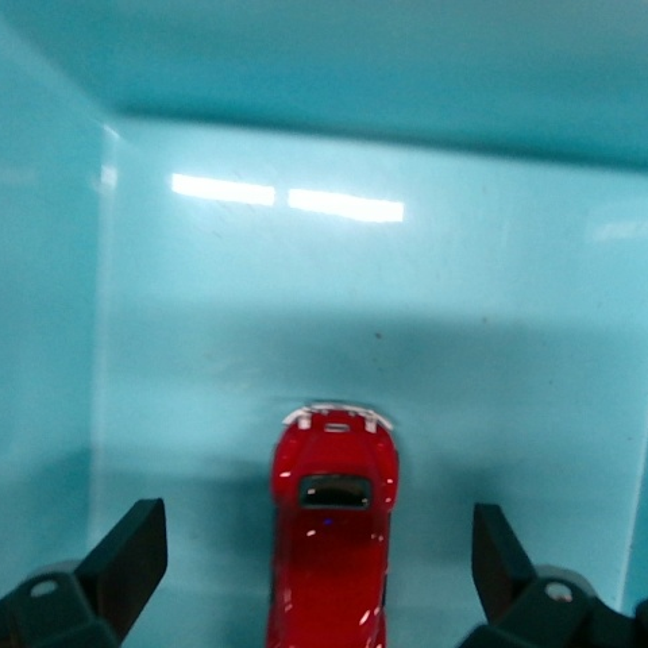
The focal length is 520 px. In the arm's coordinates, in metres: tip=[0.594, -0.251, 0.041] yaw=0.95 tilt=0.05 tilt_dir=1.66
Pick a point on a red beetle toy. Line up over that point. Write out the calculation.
Red beetle toy: at (331, 542)
Spot straight below the gripper: (324, 508)
Gap right in the picture: about 0.002 m
Gap up in the picture: about -0.013 m
Picture right, in the arm's axes = (cos(yaw), sin(yaw)) = (cos(0.95), sin(0.95)) = (0.582, 0.813)
Picture up, in the arm's axes = (-sin(yaw), cos(yaw)) = (-0.813, 0.582)
Move = gap right * picture right + gap up * picture up = 0.002 * (0.582, 0.813) + (-0.013) * (-0.813, 0.582) = (0.012, -0.006) m
New position = tip + move = (0.594, -0.251) + (0.012, -0.006) = (0.606, -0.257) m
Length of the move = sqrt(0.012^2 + (-0.006)^2) = 0.013 m
Already lined up (within 0.02 m)? 0.013 < 0.02, so yes
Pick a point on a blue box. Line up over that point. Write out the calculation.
Blue box: at (4, 270)
Spot straight below the gripper: (324, 508)
Gap right in the picture: about -0.087 m
Gap up in the picture: about 0.078 m
Picture right, in the arm's axes = (cos(yaw), sin(yaw)) = (cos(0.95), sin(0.95)) = (0.582, 0.813)
Picture up, in the arm's axes = (-sin(yaw), cos(yaw)) = (-0.813, 0.582)
Move = gap right * picture right + gap up * picture up = -0.087 * (0.582, 0.813) + 0.078 * (-0.813, 0.582) = (-0.114, -0.025) m
New position = tip + move = (0.594, -0.251) + (-0.114, -0.025) = (0.480, -0.276) m
Length of the move = sqrt((-0.114)^2 + (-0.025)^2) = 0.117 m
Already lined up (within 0.02 m)? 0.117 >= 0.02, so no
